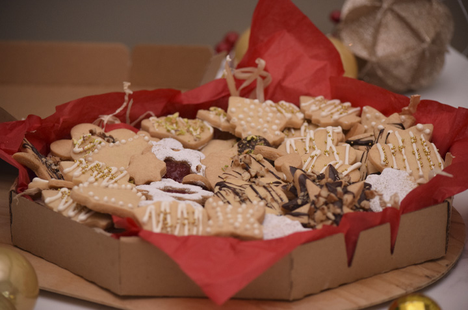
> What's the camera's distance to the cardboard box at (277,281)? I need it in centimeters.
50.0 centimeters
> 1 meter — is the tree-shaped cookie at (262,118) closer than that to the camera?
yep
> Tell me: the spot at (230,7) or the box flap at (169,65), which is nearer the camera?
the box flap at (169,65)
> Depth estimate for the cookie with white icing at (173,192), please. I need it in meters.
0.579 meters
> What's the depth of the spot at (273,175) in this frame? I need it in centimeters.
59.5 centimeters
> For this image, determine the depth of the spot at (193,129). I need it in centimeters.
66.1 centimeters
